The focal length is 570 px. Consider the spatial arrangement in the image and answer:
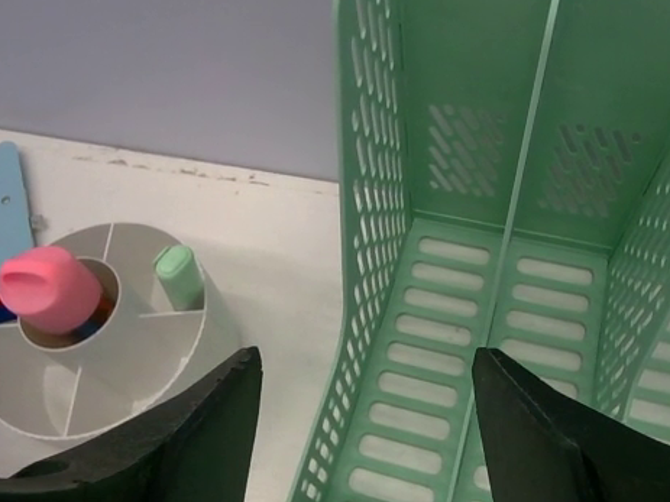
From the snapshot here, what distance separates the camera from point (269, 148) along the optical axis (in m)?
0.50

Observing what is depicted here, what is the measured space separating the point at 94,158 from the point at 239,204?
0.16 m

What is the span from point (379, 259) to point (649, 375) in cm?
20.7

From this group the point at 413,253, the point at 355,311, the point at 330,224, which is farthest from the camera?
the point at 330,224

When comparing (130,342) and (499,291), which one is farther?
(499,291)

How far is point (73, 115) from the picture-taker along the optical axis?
549mm

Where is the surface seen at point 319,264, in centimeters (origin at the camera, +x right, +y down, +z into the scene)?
(-1.2, 1.1, 47.0)

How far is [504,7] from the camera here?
0.28m

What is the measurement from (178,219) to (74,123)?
0.15 meters

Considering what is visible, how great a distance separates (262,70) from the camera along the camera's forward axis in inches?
16.73

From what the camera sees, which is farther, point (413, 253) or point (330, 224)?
point (330, 224)

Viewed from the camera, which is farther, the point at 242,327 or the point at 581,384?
the point at 242,327

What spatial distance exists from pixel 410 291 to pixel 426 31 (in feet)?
0.65

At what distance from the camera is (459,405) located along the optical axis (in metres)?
0.39

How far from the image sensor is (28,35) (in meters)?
0.47

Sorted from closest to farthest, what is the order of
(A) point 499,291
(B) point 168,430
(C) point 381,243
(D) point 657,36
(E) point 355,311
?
1. (B) point 168,430
2. (D) point 657,36
3. (E) point 355,311
4. (C) point 381,243
5. (A) point 499,291

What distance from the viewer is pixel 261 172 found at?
530 mm

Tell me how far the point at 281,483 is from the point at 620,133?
0.31 meters

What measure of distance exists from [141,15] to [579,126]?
308 mm

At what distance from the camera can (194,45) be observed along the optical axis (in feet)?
1.39

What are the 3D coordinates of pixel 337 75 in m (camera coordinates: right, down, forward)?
(0.001, -0.070, 0.230)

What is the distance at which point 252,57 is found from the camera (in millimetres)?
417

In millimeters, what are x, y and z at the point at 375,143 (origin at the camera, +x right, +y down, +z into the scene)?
(22, -57, 306)
